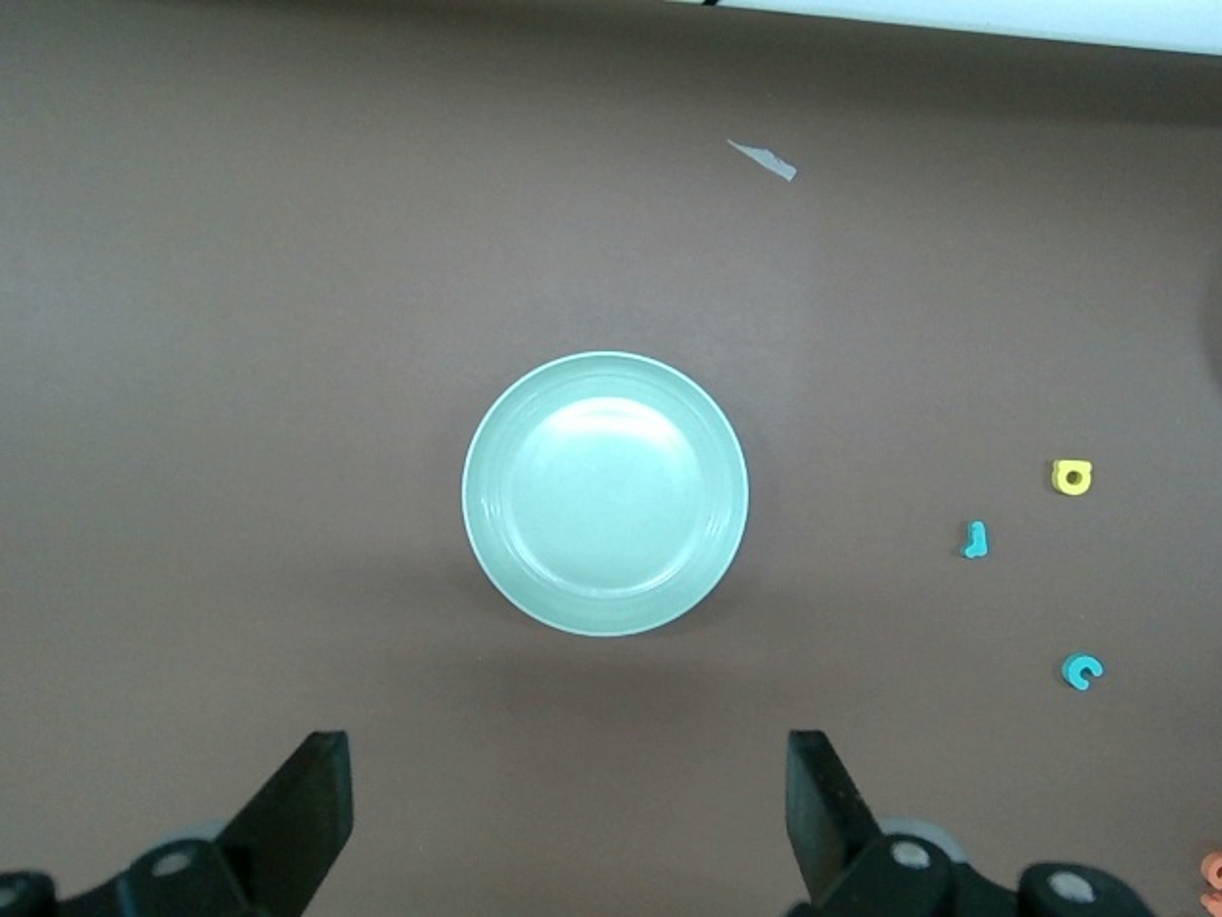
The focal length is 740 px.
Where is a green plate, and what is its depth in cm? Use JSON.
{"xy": [604, 476], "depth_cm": 52.9}
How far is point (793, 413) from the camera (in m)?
0.535
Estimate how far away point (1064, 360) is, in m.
0.533
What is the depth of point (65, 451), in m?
0.538
